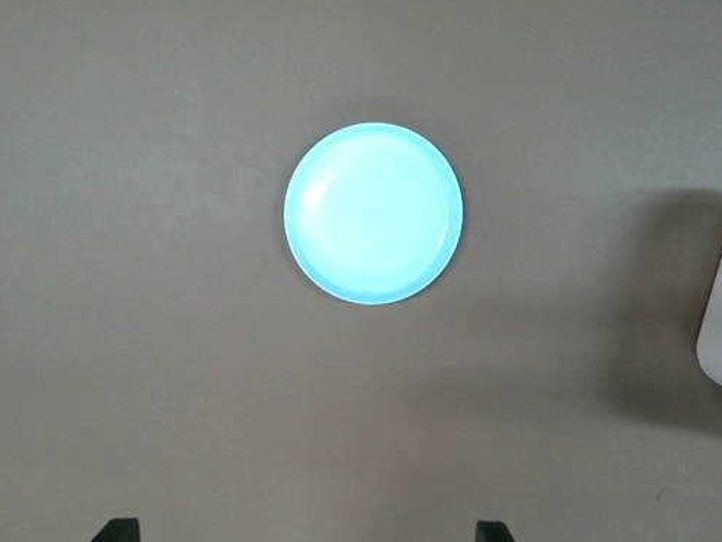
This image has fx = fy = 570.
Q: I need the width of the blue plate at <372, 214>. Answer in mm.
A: 186
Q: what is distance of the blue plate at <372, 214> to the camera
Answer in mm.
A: 601
